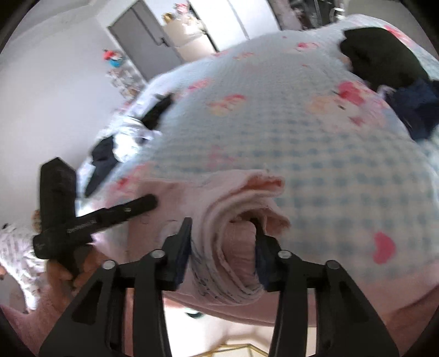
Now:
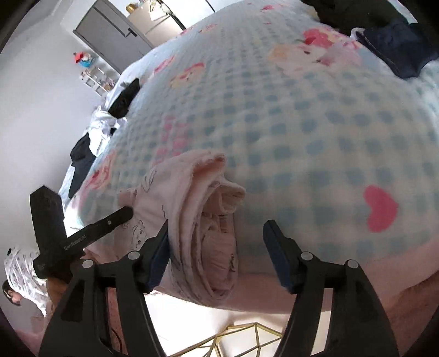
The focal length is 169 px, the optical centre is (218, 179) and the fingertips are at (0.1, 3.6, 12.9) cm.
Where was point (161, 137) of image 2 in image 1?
[206, 164]
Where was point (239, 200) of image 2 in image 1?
[284, 229]
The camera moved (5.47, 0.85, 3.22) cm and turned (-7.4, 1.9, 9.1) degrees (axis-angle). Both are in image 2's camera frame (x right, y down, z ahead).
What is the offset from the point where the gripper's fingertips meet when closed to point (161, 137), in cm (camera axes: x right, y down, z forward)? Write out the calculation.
Same point in image 1: (206, 164)
Lens distortion: too large to triangulate
Depth ≈ 25.9 cm
Right of the camera ≈ -9.3 cm
Down from the camera ≈ -6.8 cm
From the fingertips = (right, down, depth) − fingertips = (-9.3, -6.8, 25.9) − (0.1, 3.6, 12.9) = (-9.4, -10.4, 13.0) cm
Between the fingers? no
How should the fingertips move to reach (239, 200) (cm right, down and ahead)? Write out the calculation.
Same point in image 1: (284, 229)
Lens distortion: too large to triangulate
Depth ≈ 12.6 cm
Right of the camera = (x − centre x) × depth ÷ focal length = (239 − 218) × 12.6 ÷ 169 = 1.6 cm
Down from the camera = (y − centre y) × depth ÷ focal length = (200 − 179) × 12.6 ÷ 169 = 1.6 cm
From the fingertips = (right, down, depth) − fingertips = (1.6, 1.6, 12.6) − (0.1, 3.6, 12.9) = (1.5, -2.0, -0.3) cm
Between the fingers? no
